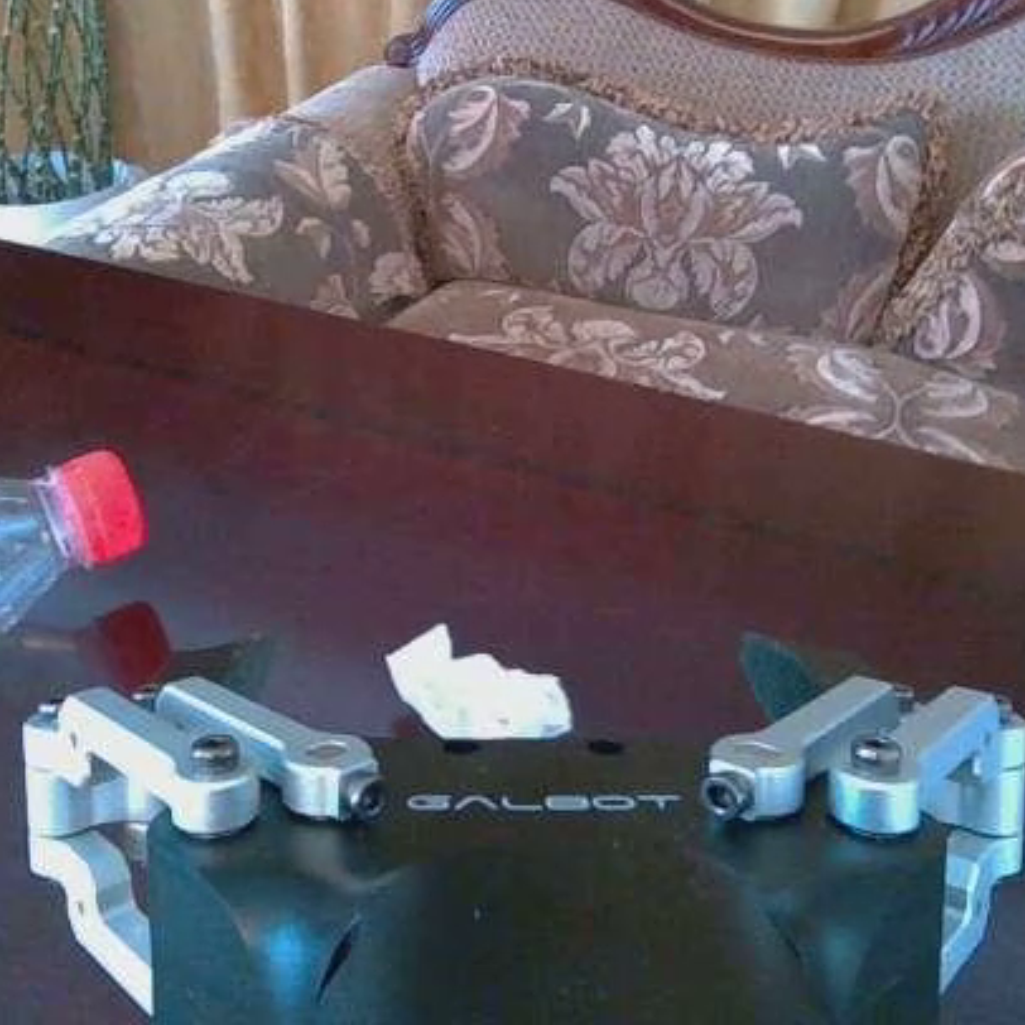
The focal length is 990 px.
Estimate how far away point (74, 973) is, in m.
0.217
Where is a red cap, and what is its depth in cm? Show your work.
Pixel: (104, 518)
Endpoints: (81, 458), (120, 557)
Size in pixels = √((120 − 81)² + (557 − 458)²) = 106 px
Real size ≈ 3.1 cm
Distance from the camera = focal length × real size ÷ size in pixels = 990 × 3.1 ÷ 106 = 29.0 cm
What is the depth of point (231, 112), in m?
2.394
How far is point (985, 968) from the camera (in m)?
0.219
